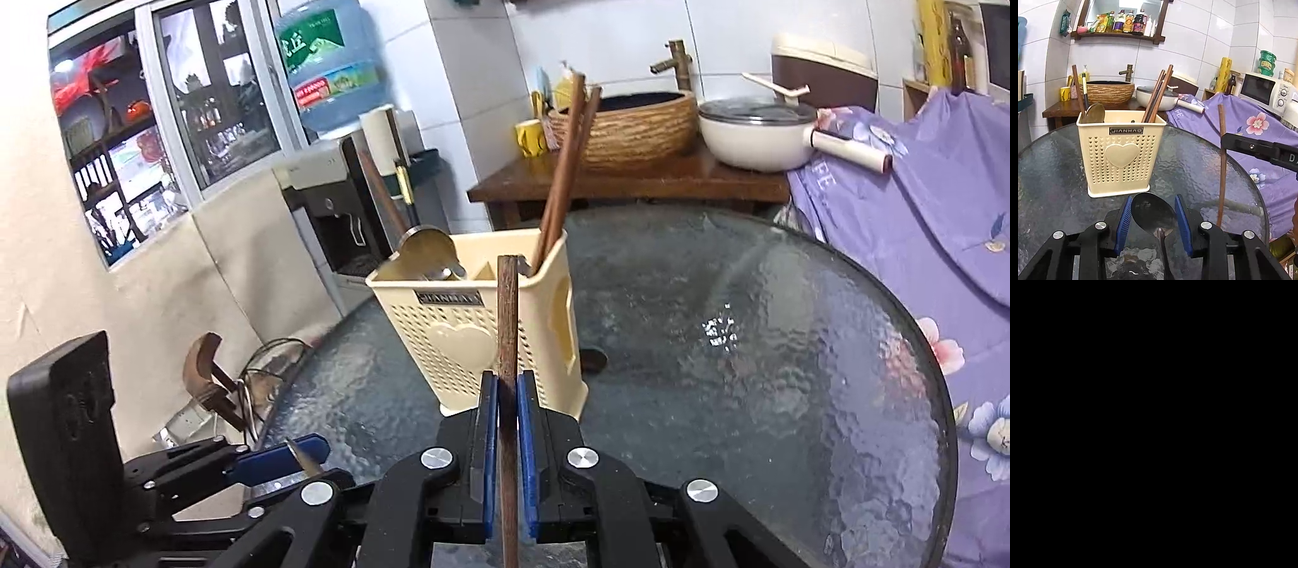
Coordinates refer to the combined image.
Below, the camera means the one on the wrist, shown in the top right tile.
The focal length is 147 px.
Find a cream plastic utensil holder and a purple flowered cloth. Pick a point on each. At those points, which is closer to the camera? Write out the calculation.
Cream plastic utensil holder: pixel (1121, 155), depth ≈ 23.8 cm
Purple flowered cloth: pixel (1262, 133), depth ≈ 67.0 cm
Depths: 23.8 < 67.0
Closer: cream plastic utensil holder
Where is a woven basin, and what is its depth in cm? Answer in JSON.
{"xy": [1109, 92], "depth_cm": 75.1}
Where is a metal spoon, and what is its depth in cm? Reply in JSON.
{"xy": [1154, 214], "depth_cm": 12.3}
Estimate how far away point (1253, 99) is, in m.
0.829
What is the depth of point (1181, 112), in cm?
89.2
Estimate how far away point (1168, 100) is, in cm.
83.7
